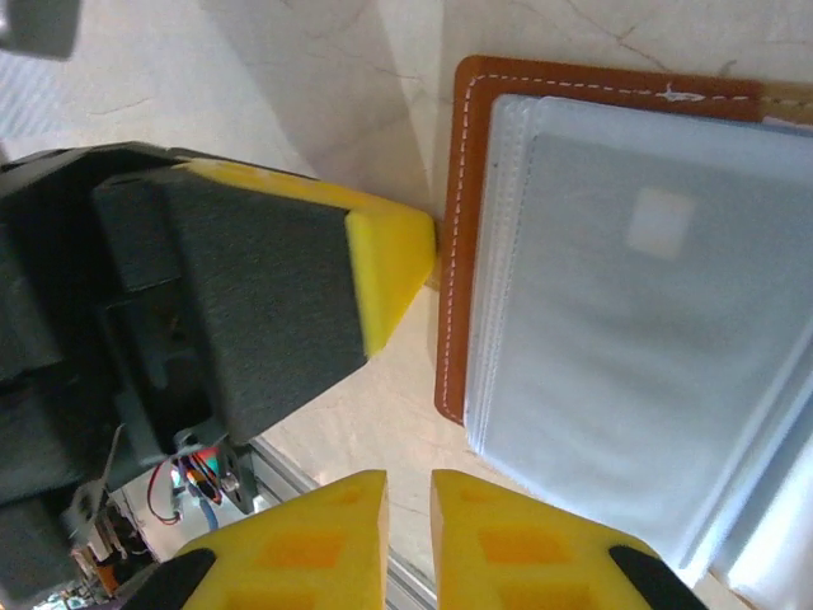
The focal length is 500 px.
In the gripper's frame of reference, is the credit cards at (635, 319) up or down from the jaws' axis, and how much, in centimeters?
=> up by 2.7
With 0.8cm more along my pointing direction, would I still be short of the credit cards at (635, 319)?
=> Yep.
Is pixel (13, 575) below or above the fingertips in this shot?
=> Below.
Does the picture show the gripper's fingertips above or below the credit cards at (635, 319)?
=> Below.
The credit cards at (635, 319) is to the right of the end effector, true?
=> Yep.
